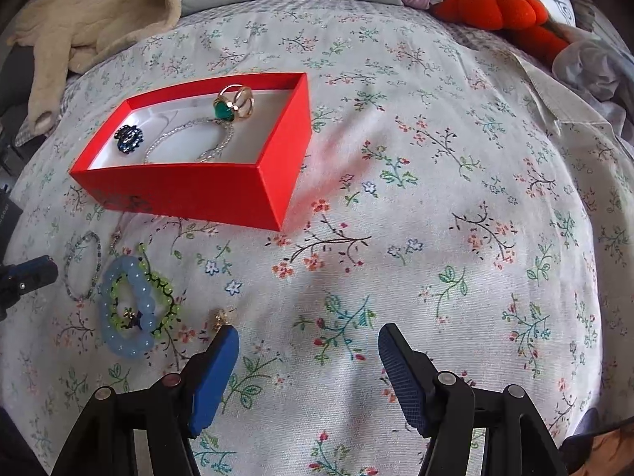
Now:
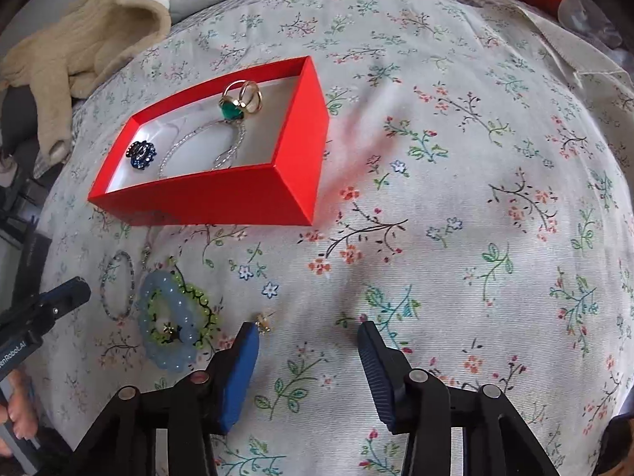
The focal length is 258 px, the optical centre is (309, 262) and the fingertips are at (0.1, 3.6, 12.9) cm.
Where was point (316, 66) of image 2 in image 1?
[309, 83]
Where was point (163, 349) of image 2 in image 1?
[121, 334]
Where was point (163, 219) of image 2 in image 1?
[138, 206]
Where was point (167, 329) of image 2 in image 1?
[128, 314]
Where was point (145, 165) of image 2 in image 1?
[130, 150]
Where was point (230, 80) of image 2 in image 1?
[227, 82]
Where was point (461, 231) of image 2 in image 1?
[420, 252]
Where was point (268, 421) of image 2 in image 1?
[220, 415]
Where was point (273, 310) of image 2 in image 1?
[234, 307]
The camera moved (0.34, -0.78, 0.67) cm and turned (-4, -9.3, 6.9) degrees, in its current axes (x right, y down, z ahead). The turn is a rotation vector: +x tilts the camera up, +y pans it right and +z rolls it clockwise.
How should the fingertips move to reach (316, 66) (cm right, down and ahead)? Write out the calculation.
Match in image 1: (309, 83)
Lens distortion: too large to triangulate
Depth ≈ 19.2 cm
Right of the camera ≈ 0.6 cm
Down from the camera ≈ -18.7 cm
From the fingertips = (right, down, depth) - fingertips = (0.6, -18.7, 19.2) - (0.1, 3.6, 12.9) = (0.5, -22.3, 6.3) cm
Is that point where the fingertips would close? no
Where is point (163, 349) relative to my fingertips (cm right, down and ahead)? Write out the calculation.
Match in image 1: (121, 334)
Lens distortion: too large to triangulate
Depth ≈ 14.2 cm
Right of the camera ≈ -9.5 cm
Down from the camera ≈ 5.6 cm
From the fingertips = (right, down, depth) - fingertips = (-9.5, 5.6, 14.2) - (0.1, 3.6, 12.9) = (-9.6, 2.0, 1.3) cm
Is that point where the fingertips would close? no
